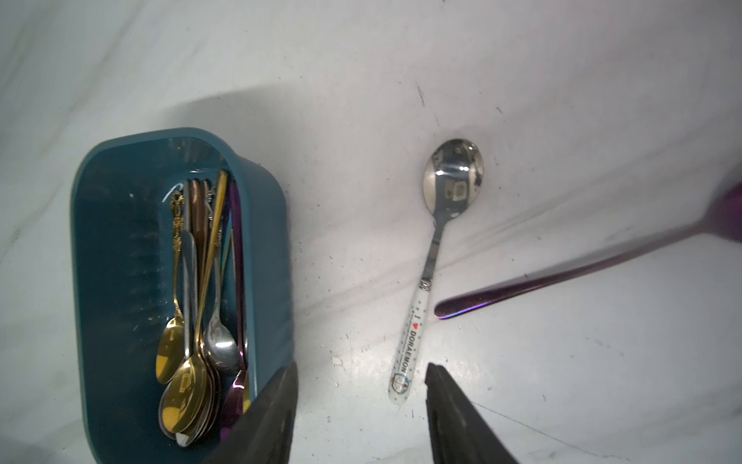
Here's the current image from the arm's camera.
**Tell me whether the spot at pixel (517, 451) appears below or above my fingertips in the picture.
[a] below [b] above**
[a]

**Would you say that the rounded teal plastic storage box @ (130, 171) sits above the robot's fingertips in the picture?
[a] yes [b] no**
[a]

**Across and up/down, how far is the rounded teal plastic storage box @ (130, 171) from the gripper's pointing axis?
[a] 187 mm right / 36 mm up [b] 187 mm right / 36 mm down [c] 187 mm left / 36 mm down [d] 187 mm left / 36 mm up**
[d]

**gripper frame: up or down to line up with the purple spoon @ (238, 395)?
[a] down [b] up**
[a]

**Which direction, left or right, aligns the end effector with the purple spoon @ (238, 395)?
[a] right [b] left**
[b]

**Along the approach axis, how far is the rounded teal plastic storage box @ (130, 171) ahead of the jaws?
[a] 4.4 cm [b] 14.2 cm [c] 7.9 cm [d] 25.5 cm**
[b]

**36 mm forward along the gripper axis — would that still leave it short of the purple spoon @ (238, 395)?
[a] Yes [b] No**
[a]

